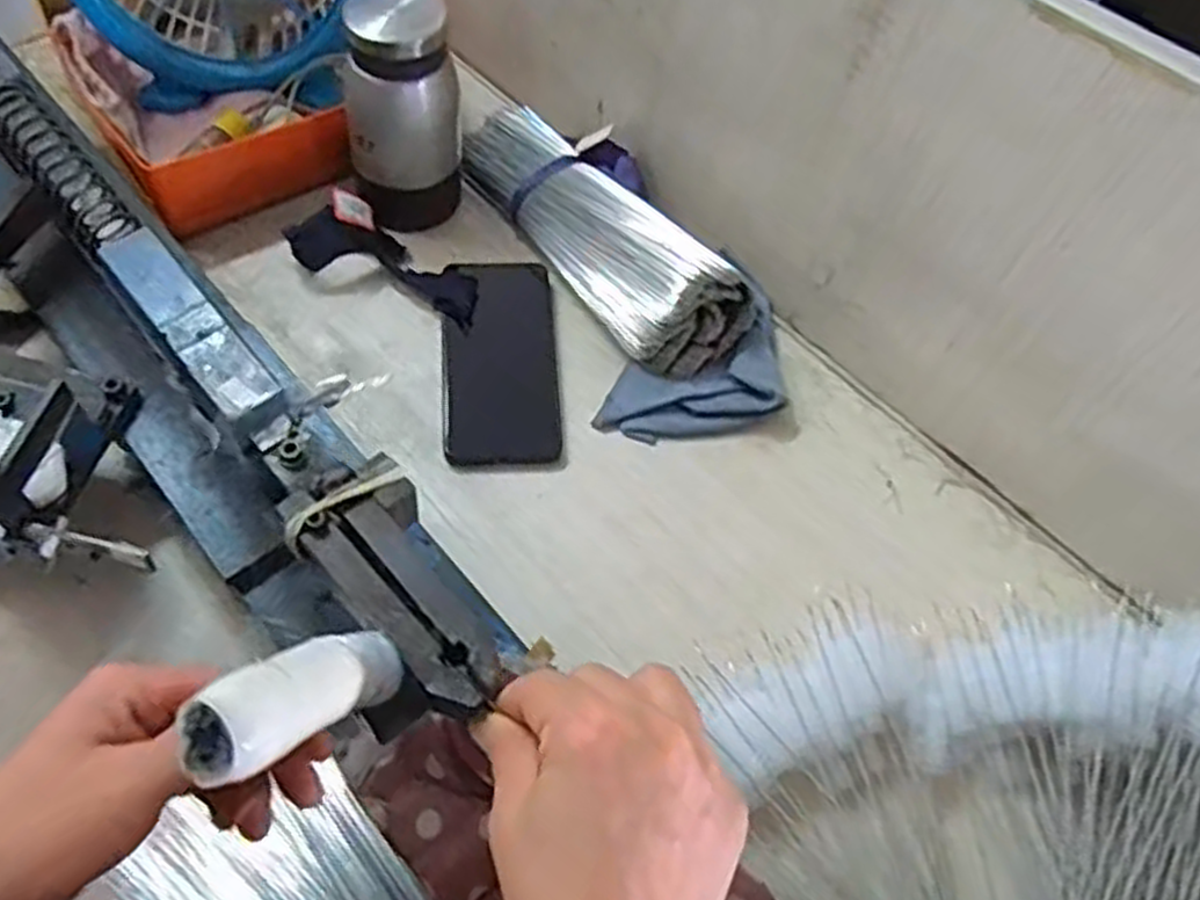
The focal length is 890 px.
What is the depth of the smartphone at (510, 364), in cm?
60.3
